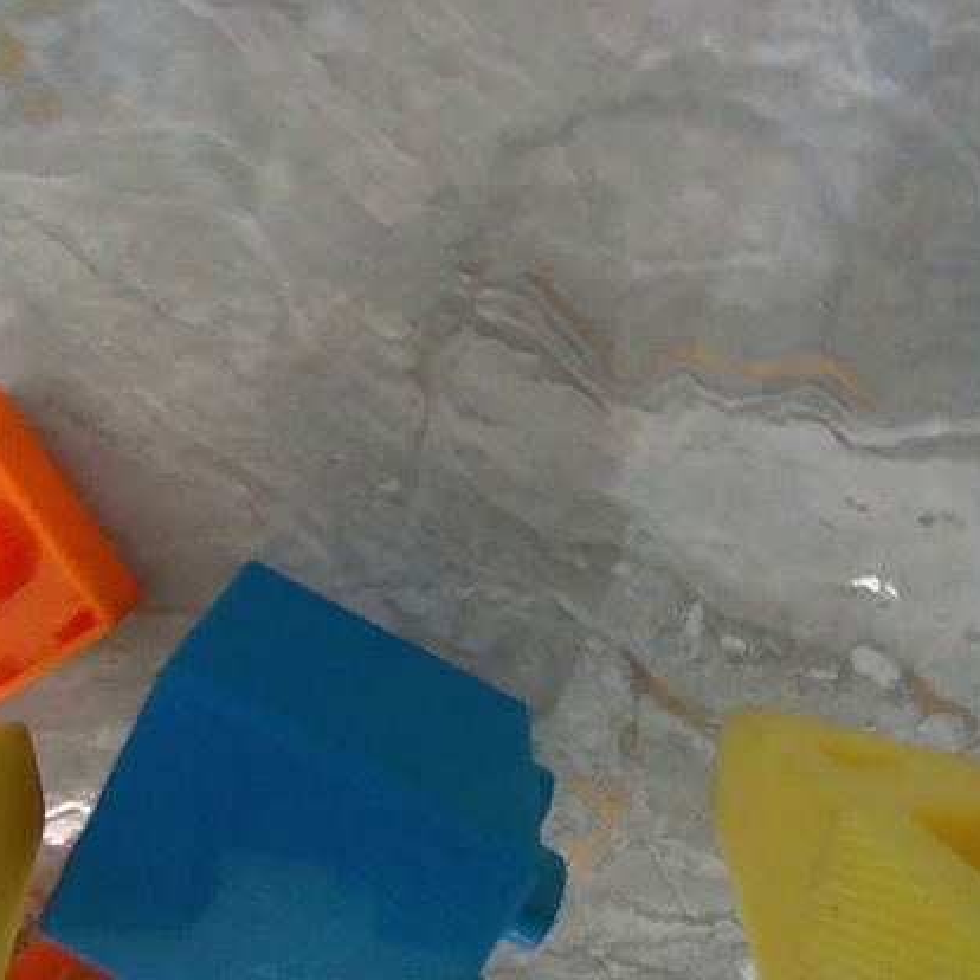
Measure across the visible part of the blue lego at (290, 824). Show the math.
Actual size: about 3.9 cm
Edge pixels: (127, 739), (507, 939)
Apparent size = sqrt((507 - 127)^2 + (939 - 739)^2) = 429 px
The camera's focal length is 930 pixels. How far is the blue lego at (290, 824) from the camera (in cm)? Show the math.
Distance from the camera = focal length * actual size / apparent size = 930 * 3.9 / 429 = 8.5 cm
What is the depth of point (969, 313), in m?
0.098
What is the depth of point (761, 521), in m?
0.104
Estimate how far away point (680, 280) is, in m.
0.101
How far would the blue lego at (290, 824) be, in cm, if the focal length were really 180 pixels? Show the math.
Distance from the camera = focal length * actual size / apparent size = 180 * 3.9 / 429 = 1.6 cm
